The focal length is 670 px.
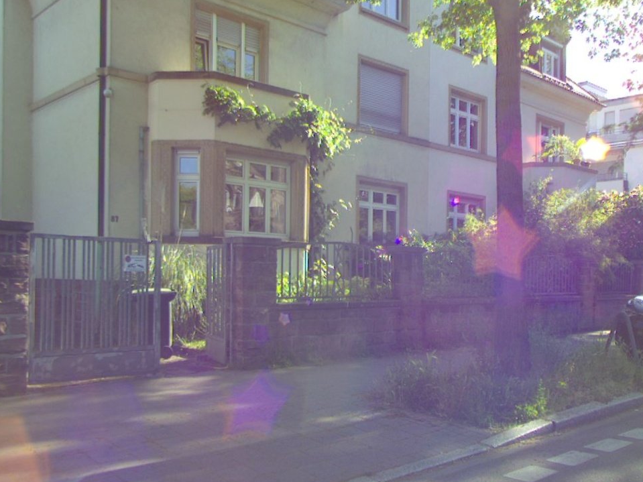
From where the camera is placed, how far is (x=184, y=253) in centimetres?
1338

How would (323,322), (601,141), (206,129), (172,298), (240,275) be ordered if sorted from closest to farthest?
(240,275)
(323,322)
(172,298)
(206,129)
(601,141)

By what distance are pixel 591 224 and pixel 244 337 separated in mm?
15426

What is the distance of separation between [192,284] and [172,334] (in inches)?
71.5

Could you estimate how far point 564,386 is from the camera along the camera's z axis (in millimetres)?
7501

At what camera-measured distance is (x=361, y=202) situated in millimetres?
18279

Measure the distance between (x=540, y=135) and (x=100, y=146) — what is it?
1694cm

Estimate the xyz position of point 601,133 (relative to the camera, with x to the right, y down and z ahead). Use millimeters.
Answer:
(17706, -6499, 42116)

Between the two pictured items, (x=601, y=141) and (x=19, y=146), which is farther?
(x=601, y=141)

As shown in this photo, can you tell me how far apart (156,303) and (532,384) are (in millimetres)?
5842

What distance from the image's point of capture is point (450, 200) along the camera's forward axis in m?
20.8

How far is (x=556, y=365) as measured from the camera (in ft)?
26.7

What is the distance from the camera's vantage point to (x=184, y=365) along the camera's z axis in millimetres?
9226

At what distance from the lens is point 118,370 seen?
8.12 meters

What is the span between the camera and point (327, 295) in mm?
11058

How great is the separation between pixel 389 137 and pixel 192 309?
8960 mm

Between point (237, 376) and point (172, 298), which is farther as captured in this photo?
point (172, 298)

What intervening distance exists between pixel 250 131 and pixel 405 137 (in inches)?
255

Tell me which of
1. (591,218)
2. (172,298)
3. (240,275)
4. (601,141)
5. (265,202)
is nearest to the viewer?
(240,275)

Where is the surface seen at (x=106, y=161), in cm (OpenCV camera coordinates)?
(-425, -149, 1330)

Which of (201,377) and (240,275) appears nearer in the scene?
(201,377)

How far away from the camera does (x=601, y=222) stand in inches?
819

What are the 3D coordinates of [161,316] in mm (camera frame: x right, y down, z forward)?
(-2525, 1139, 10476)
